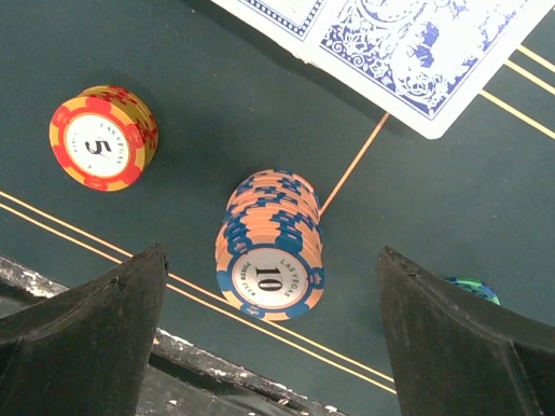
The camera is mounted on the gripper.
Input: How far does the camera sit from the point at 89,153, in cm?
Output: The camera is 16.9 centimetres from the point at 89,153.
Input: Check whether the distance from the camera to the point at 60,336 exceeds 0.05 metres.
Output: yes
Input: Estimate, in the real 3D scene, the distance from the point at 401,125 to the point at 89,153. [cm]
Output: Straight line: 12.7 centimetres.
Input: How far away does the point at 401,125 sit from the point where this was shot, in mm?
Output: It's 171 millimetres away.
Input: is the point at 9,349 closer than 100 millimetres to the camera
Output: yes
